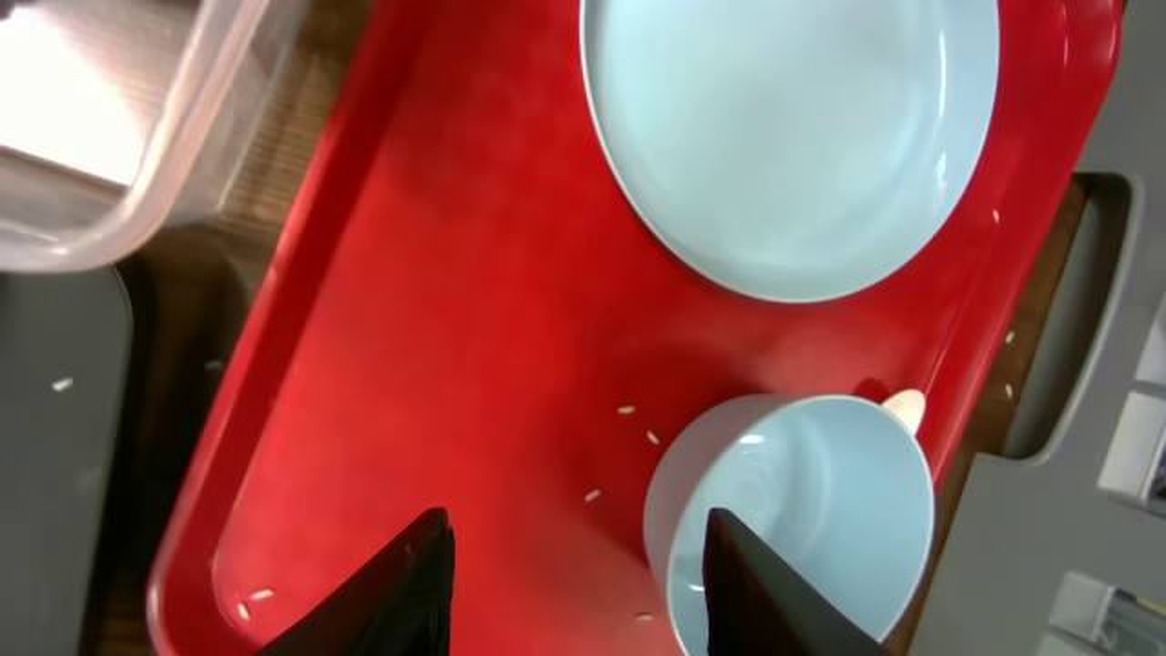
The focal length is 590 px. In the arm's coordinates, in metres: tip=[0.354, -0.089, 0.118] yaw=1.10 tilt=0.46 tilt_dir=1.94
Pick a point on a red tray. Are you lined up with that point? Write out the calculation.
Red tray: pixel (480, 312)
Going straight down, the gripper lands at: (471, 382)
Gap right in the picture ≈ 0.003 m
Gap up in the picture ≈ 0.025 m
Picture right, in the arm's axes = (cos(yaw), sin(yaw)) = (cos(1.10), sin(1.10)) = (0.454, 0.891)
Picture up, in the arm's axes = (-sin(yaw), cos(yaw)) = (-0.891, 0.454)
Move = gap right · picture right + gap up · picture up = 0.003 · (0.454, 0.891) + 0.025 · (-0.891, 0.454) = (-0.021, 0.014) m
Goal = tip + move = (0.354, -0.089) + (-0.021, 0.014) = (0.333, -0.075) m
Length of the move = √((-0.021)² + 0.014²) = 0.025 m
Lined up (within 0.02 m)? 0.025 ≥ 0.02, so no
